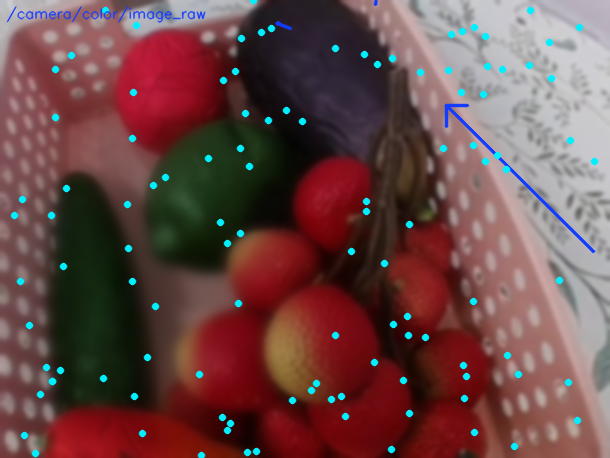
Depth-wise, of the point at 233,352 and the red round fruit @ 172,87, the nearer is the point at 233,352.
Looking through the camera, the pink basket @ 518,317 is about 7.1 inches away.
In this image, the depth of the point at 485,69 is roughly 12.5 inches.
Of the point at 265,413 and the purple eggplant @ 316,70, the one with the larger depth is the purple eggplant @ 316,70.
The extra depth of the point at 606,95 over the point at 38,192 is 3.2 inches.
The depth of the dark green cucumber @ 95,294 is 8.1 inches.
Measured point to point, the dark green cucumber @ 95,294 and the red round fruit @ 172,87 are 4.2 inches apart.
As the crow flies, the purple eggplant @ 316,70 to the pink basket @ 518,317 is 5.5 inches.
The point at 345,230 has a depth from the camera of 7.5 inches.
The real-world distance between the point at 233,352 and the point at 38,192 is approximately 5.6 inches.
